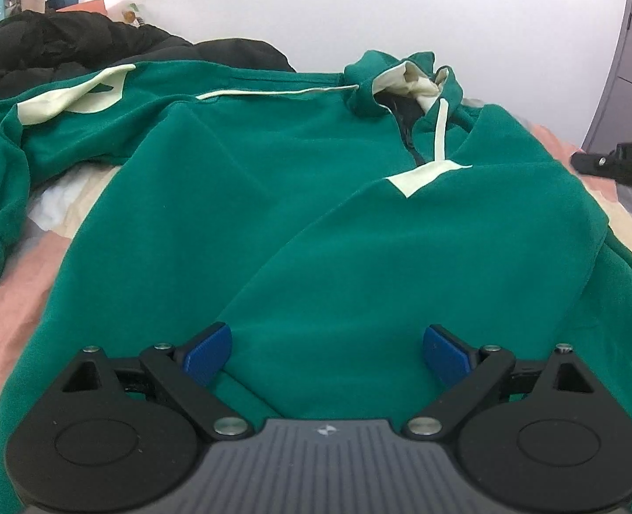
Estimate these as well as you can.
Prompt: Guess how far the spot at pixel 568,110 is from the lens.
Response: Approximately 125.1 centimetres

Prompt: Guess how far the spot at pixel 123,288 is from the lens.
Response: Approximately 15.4 centimetres

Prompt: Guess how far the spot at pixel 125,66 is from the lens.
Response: Approximately 32.4 centimetres

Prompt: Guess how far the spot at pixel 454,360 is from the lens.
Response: Approximately 11.0 centimetres

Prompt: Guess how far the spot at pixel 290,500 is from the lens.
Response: Approximately 4.3 centimetres

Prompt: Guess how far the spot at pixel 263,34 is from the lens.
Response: Approximately 133.0 centimetres

